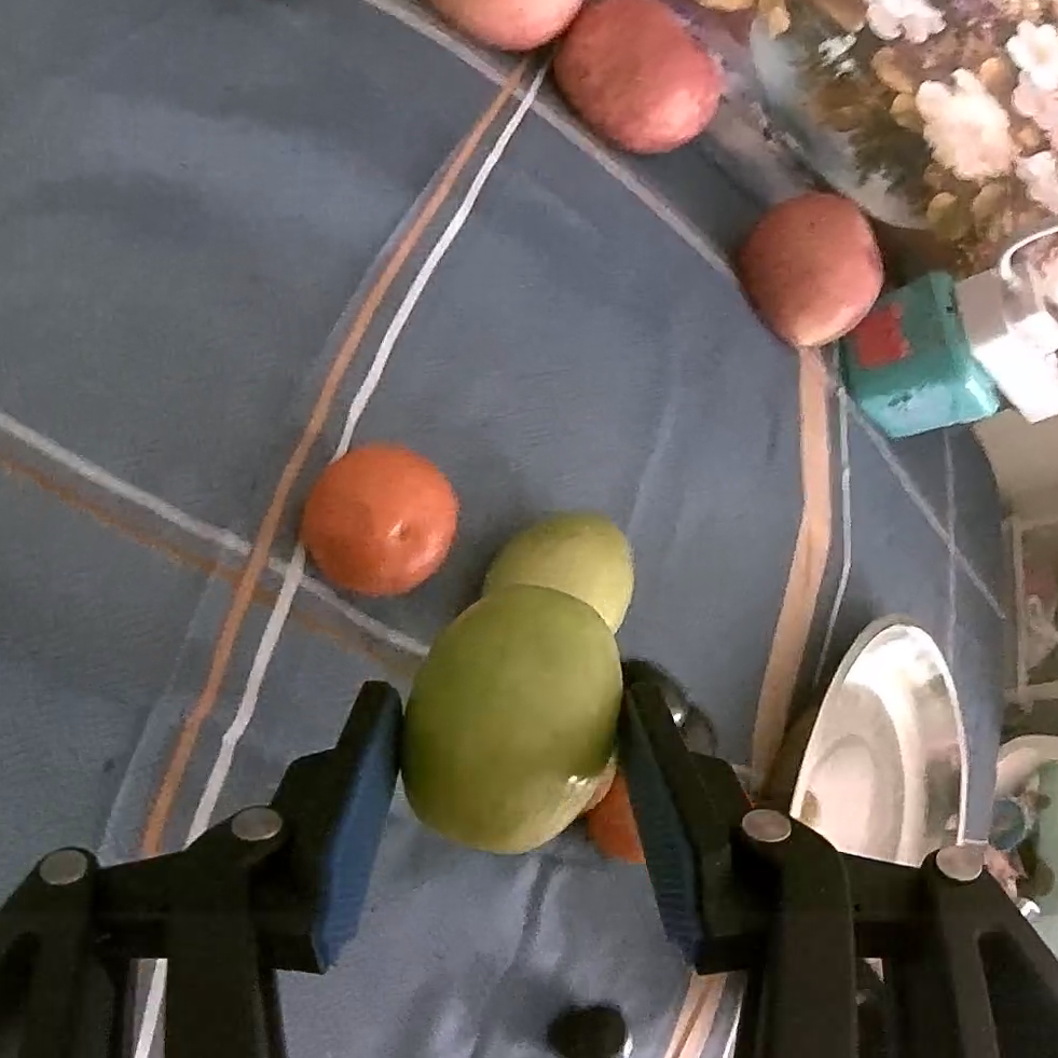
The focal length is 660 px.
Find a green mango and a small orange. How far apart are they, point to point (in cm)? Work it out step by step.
Green mango: at (513, 742), depth ≈ 10.0 cm
Small orange: at (381, 534), depth ≈ 14.6 cm
Offset across the image ≈ 4.3 cm
Depth offset = 14.6 - 10.0 = 4.6 cm
Distance = √(offset across the image² + depth offset²) = √(4.3² + 4.6²) = 6.3 cm
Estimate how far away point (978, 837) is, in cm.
41.5
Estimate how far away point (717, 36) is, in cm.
26.4
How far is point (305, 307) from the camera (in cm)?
17.1
